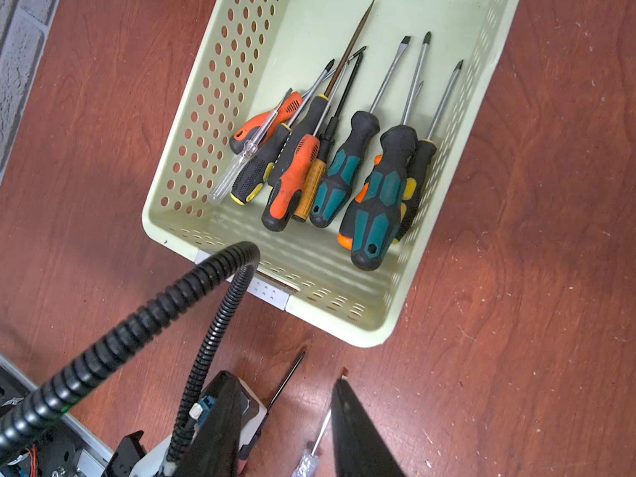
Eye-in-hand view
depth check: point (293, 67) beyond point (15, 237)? No.
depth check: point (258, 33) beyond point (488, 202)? Yes.
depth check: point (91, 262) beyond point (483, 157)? Yes.
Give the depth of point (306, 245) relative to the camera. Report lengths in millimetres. About 273 millimetres.
